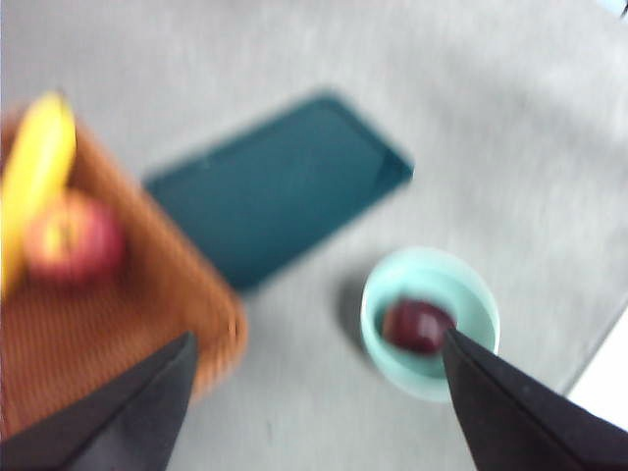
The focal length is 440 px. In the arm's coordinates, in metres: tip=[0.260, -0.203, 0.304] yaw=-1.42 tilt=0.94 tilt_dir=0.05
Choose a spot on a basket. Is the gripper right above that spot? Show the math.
Basket: at (69, 342)
Where the gripper would land: (276, 464)
Offset right in the picture ≈ -0.168 m
Offset up in the picture ≈ 0.081 m
Picture right, in the arm's axes = (cos(yaw), sin(yaw)) = (cos(-1.42), sin(-1.42)) = (0.150, -0.989)
Picture up, in the arm's axes = (-sin(yaw), cos(yaw)) = (0.989, 0.150)
Move = offset right · picture right + offset up · picture up = -0.168 · (0.150, -0.989) + 0.081 · (0.989, 0.150) = (0.055, 0.178) m
Target = tip + move = (0.260, -0.203) + (0.055, 0.178) = (0.315, -0.025) m
Distance to move = √(0.055² + 0.178²) = 0.186 m
Lined up (within 0.02 m)? 0.186 ≥ 0.02, so no
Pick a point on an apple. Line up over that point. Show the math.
Apple: at (75, 240)
Where the gripper would land: (276, 464)
Offset right in the picture ≈ -0.158 m
Offset up in the picture ≈ 0.134 m
Picture right, in the arm's axes = (cos(yaw), sin(yaw)) = (cos(-1.42), sin(-1.42)) = (0.150, -0.989)
Picture up, in the arm's axes = (-sin(yaw), cos(yaw)) = (0.989, 0.150)
Move = offset right · picture right + offset up · picture up = -0.158 · (0.150, -0.989) + 0.134 · (0.989, 0.150) = (0.109, 0.176) m
Target = tip + move = (0.260, -0.203) + (0.109, 0.176) = (0.369, -0.027) m
Distance to move = √(0.109² + 0.176²) = 0.207 m
Lined up before the move (within 0.02 m)? 0.207 ≥ 0.02, so no
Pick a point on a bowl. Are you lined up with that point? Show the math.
Bowl: at (430, 275)
Where the gripper would land: (276, 464)
Offset right in the picture ≈ 0.139 m
Offset up in the picture ≈ 0.161 m
Picture right, in the arm's axes = (cos(yaw), sin(yaw)) = (cos(-1.42), sin(-1.42)) = (0.150, -0.989)
Picture up, in the arm's axes = (-sin(yaw), cos(yaw)) = (0.989, 0.150)
Move = offset right · picture right + offset up · picture up = 0.139 · (0.150, -0.989) + 0.161 · (0.989, 0.150) = (0.180, -0.113) m
Target = tip + move = (0.260, -0.203) + (0.180, -0.113) = (0.440, -0.316) m
Distance to move = √(0.180² + (-0.113)²) = 0.213 m
Lined up (within 0.02 m)? 0.213 ≥ 0.02, so no
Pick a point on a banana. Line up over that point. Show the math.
Banana: at (40, 162)
Where the gripper would land: (276, 464)
Offset right in the picture ≈ -0.198 m
Offset up in the picture ≈ 0.197 m
Picture right, in the arm's axes = (cos(yaw), sin(yaw)) = (cos(-1.42), sin(-1.42)) = (0.150, -0.989)
Picture up, in the arm's axes = (-sin(yaw), cos(yaw)) = (0.989, 0.150)
Move = offset right · picture right + offset up · picture up = -0.198 · (0.150, -0.989) + 0.197 · (0.989, 0.150) = (0.165, 0.225) m
Target = tip + move = (0.260, -0.203) + (0.165, 0.225) = (0.425, 0.022) m
Distance to move = √(0.165² + 0.225²) = 0.279 m
Lined up before the move (within 0.02 m)? 0.279 ≥ 0.02, so no
